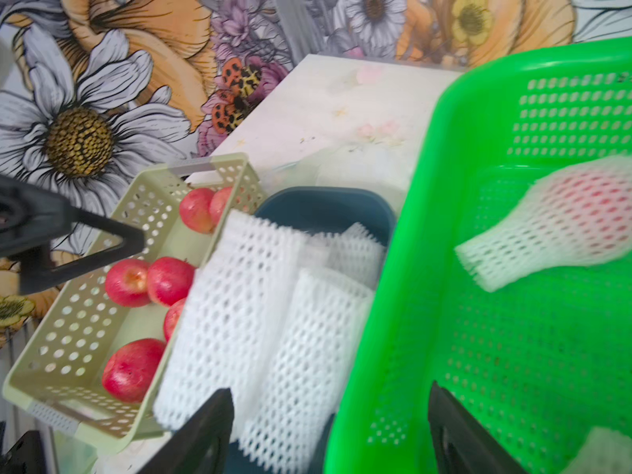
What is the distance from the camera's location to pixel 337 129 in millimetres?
434

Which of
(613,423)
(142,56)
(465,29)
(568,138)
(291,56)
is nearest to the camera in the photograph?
(613,423)

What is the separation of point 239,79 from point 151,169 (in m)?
0.271

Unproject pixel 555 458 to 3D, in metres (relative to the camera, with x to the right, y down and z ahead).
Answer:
(0.163, 0.140, 0.165)

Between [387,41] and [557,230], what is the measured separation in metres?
0.445

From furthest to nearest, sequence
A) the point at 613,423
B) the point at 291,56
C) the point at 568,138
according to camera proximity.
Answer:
the point at 291,56 → the point at 568,138 → the point at 613,423

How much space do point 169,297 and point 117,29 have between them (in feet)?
1.260

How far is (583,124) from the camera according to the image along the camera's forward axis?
0.232 m

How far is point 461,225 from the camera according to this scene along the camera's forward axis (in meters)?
0.263

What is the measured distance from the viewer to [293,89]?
54.5 centimetres

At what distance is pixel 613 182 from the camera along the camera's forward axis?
0.179 m

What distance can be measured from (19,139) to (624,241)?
2.238 ft

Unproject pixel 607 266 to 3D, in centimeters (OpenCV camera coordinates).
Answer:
(24.4, 2.2, 20.6)

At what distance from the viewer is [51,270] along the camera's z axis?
0.192 m

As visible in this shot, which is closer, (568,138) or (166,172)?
(568,138)

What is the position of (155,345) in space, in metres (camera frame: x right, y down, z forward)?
(-0.179, 0.114, 0.304)

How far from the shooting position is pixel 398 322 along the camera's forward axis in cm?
16.8

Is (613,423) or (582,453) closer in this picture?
(582,453)

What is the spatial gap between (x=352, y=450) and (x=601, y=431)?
0.487 feet

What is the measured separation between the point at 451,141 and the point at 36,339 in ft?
1.582

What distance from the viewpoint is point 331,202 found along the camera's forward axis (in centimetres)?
29.3

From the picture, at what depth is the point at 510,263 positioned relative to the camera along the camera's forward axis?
7.79 inches

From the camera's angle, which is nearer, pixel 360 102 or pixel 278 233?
pixel 278 233
